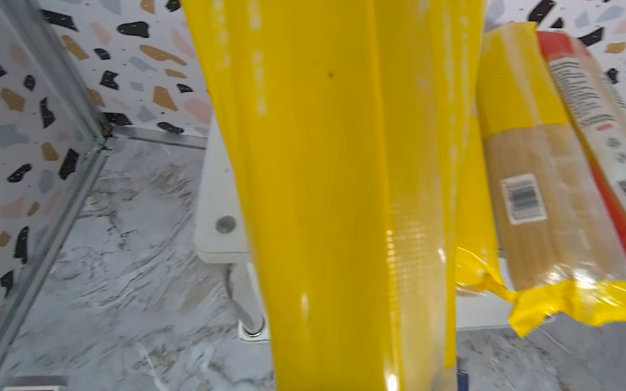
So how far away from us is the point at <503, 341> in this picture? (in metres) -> 0.540 m
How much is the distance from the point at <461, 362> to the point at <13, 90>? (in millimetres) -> 776 mm
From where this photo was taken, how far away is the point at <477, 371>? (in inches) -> 20.3 in
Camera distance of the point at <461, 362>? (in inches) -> 20.5 in
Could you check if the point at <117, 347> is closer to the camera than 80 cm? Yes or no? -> Yes
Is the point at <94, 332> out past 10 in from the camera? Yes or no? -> Yes
